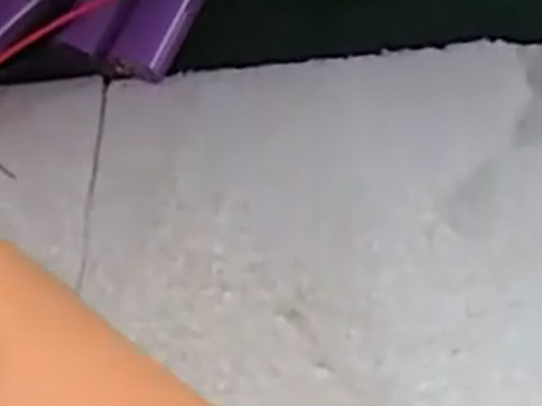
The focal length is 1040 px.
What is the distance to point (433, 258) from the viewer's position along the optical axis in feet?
0.876

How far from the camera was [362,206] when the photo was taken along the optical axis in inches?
10.85

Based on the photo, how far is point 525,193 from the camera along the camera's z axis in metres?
0.276

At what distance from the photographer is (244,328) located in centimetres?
26.1

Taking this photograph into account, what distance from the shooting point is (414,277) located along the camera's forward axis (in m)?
0.266

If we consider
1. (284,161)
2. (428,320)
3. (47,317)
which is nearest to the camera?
(47,317)

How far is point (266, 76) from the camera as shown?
302 mm

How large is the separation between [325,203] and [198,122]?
0.045m

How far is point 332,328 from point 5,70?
4.86 inches

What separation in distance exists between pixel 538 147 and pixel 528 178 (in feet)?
0.034

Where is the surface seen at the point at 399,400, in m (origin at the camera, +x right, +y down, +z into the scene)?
(0.030, 0.046, 0.251)

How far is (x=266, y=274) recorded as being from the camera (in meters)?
0.268

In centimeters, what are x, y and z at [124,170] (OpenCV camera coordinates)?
(-4.1, -0.9, 28.8)

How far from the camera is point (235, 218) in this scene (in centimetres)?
27.6

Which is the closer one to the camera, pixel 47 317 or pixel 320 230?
pixel 47 317

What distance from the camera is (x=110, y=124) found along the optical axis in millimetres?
298

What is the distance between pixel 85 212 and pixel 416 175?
88mm

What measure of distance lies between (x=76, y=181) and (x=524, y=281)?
11.9 cm

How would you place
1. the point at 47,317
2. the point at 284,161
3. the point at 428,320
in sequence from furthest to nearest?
the point at 284,161 > the point at 428,320 > the point at 47,317

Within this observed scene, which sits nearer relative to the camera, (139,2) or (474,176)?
(474,176)

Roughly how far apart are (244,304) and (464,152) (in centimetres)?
7.1

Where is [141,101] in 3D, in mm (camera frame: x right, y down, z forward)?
(-38, -30, 302)

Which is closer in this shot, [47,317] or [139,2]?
[47,317]
